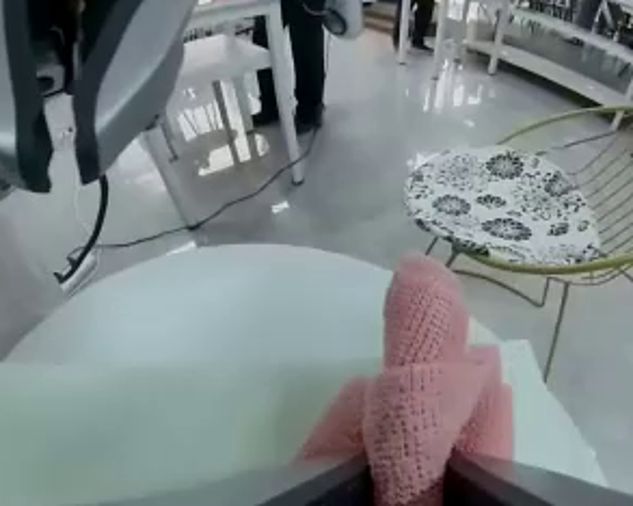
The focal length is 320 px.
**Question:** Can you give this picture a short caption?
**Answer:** A gripper holds a pink cloth over a round white table in a bright room.

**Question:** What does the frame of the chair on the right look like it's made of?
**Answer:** It looks like it's made of thin metal wire or rods.

**Question:** i need the depth for the surface at column 281, row 202
(Unit: centimeters)
**Answer:** 145.7

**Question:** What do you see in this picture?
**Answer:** I see a pink knitted-looking cloth in my gripper above a round white table with a pale green sheet on it, with a wire chair with a floral cushion to the right, part of a grey machine at the upper left, and people's legs and white tables in the background.

**Question:** Distance from the surface at column 508, row 254 to the point at column 424, row 373 (centimeters)?
**Answer:** 46.1

